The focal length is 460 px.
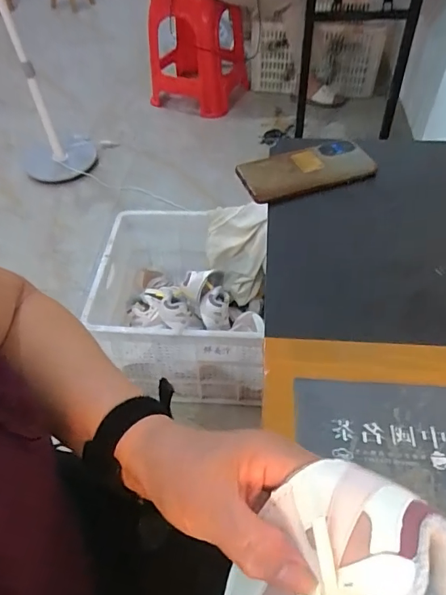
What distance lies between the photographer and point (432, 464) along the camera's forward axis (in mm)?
341

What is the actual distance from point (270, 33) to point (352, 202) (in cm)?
164.6

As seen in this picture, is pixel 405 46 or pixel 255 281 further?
pixel 405 46

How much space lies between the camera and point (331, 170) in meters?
0.566

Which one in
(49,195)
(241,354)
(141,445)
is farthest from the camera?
(49,195)

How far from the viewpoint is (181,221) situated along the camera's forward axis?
1234 mm

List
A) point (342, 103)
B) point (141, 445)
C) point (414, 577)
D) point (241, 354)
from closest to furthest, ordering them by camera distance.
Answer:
point (414, 577)
point (141, 445)
point (241, 354)
point (342, 103)

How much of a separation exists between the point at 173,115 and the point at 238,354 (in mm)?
1400

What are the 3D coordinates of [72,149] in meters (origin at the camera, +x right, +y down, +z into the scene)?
(-0.626, -0.614, 1.891)

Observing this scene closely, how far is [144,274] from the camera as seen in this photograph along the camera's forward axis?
4.326 feet

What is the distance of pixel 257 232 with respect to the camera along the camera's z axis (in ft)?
3.722

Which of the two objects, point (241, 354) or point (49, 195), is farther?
point (49, 195)

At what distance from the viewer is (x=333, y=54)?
207.1 cm

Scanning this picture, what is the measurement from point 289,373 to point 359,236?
213 mm

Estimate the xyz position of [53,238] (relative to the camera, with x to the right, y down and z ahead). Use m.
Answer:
(-0.573, -0.200, 1.535)

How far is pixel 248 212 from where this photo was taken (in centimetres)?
113.0

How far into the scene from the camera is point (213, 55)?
180.8cm

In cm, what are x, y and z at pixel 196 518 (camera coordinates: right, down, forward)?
(-1.4, 12.0, 24.7)

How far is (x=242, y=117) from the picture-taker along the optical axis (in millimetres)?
2049

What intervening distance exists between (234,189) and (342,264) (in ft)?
3.931

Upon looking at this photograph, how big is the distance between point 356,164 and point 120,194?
1.328 metres

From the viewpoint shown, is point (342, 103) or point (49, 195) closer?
point (49, 195)

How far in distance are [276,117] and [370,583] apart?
6.681ft
